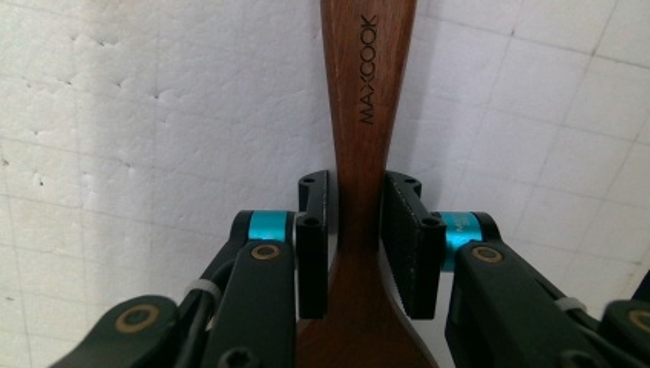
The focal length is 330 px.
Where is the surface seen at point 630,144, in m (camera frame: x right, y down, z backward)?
(0.093, -0.012, -0.100)

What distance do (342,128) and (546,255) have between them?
0.088 meters

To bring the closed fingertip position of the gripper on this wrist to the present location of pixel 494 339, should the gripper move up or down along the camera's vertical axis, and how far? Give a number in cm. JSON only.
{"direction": "down", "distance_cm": 1.7}

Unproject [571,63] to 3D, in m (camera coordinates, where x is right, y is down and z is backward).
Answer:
(0.069, -0.034, -0.092)

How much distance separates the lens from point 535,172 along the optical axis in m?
0.103

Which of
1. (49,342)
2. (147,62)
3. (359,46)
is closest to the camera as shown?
(359,46)

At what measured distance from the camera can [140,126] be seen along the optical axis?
0.100 m

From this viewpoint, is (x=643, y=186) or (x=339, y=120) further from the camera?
(x=643, y=186)

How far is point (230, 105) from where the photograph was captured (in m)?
0.097

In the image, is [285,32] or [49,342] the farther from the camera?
[49,342]

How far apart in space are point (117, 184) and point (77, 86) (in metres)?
0.031

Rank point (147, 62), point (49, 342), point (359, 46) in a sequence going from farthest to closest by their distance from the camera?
point (49, 342) → point (147, 62) → point (359, 46)

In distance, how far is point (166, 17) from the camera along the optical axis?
3.53 inches

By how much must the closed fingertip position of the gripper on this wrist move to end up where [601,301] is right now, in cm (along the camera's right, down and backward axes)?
(9.0, 3.5, -0.6)

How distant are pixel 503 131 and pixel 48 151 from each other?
140 millimetres

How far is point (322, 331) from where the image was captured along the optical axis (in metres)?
0.095

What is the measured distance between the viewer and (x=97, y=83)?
9.6 cm

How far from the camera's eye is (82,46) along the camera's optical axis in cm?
9.2

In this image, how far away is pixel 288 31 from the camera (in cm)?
9.0

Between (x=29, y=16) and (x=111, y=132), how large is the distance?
35mm

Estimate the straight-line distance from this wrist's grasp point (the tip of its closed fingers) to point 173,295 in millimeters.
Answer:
73

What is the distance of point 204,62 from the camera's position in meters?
0.093

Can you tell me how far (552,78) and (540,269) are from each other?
64 millimetres

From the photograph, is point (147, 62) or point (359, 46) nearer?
point (359, 46)

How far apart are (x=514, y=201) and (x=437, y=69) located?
0.050 meters

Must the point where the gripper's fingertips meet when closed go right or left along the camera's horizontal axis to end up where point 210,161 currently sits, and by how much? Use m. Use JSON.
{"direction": "left", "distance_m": 0.045}

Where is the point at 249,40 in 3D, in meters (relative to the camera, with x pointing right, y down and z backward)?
(-0.021, -0.040, -0.091)
